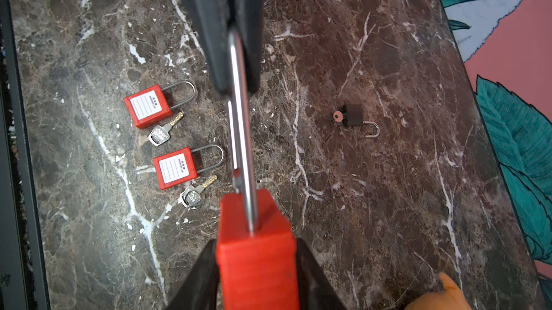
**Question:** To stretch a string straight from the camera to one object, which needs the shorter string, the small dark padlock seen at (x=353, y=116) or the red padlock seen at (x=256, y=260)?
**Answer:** the red padlock

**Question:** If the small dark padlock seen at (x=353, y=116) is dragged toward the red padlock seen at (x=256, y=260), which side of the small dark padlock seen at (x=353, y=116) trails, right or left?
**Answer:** right

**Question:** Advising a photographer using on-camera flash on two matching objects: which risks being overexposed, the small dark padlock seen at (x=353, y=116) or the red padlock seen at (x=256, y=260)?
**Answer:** the red padlock

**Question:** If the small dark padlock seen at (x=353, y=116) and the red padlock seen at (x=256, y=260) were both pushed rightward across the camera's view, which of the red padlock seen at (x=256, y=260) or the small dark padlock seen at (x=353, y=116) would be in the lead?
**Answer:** the small dark padlock

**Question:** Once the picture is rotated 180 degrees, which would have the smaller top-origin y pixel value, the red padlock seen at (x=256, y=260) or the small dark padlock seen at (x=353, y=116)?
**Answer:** the red padlock

